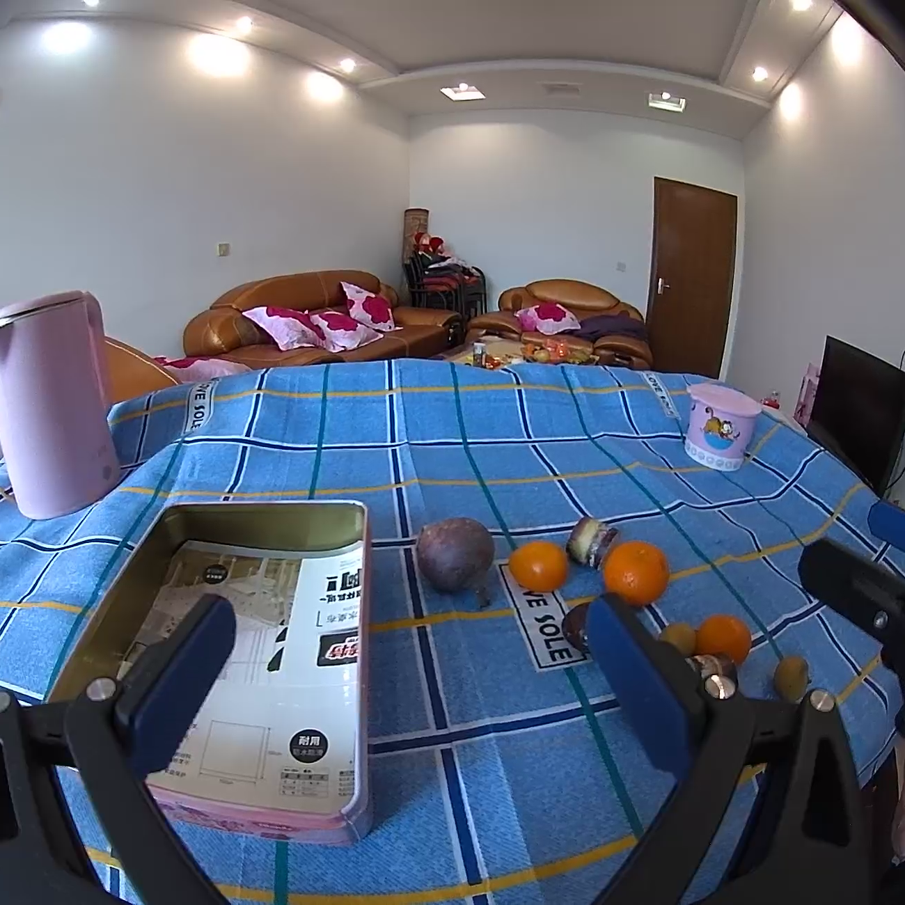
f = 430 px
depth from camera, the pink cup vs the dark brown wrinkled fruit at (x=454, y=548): farther
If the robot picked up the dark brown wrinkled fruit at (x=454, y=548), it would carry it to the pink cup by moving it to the right in the frame.
